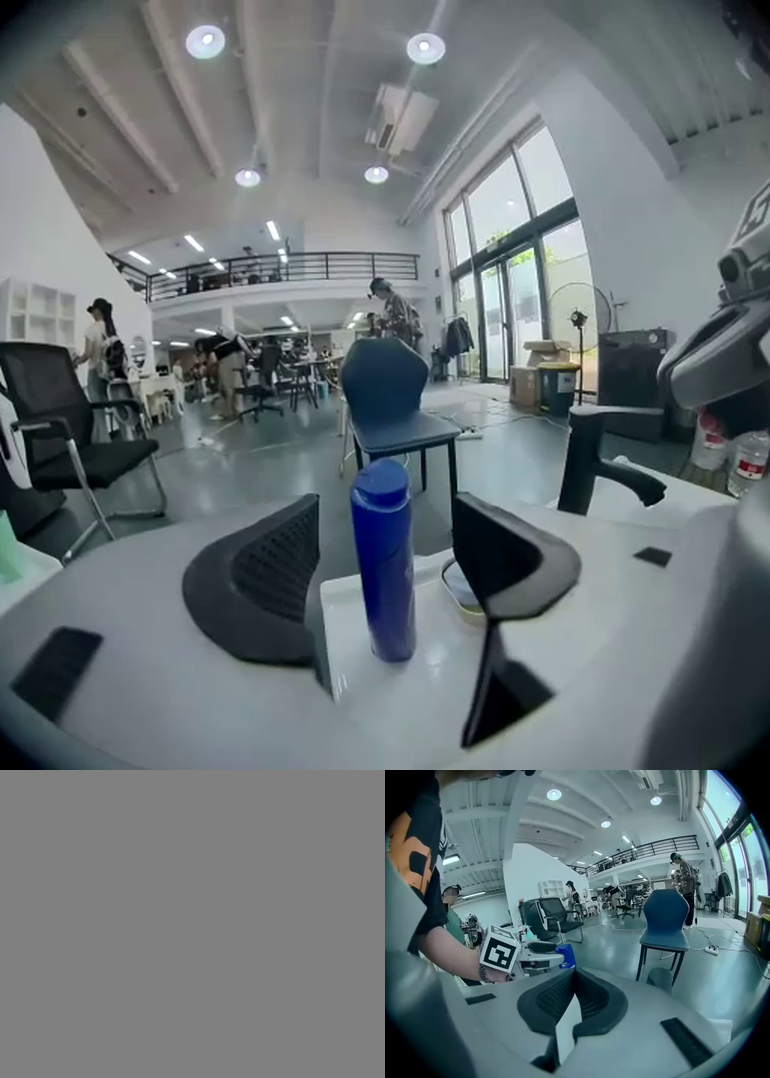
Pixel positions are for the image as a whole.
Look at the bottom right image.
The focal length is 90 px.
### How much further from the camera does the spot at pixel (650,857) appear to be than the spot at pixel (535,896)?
About 1.6 feet

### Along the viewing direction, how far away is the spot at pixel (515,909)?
About 7.7 feet

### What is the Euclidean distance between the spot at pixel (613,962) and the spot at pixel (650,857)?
About 18.7 feet

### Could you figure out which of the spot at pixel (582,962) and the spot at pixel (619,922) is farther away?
The spot at pixel (619,922)

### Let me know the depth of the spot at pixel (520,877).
About 8.1 feet

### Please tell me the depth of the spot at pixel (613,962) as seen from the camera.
About 3.7 feet

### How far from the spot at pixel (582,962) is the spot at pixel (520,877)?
About 9.8 feet

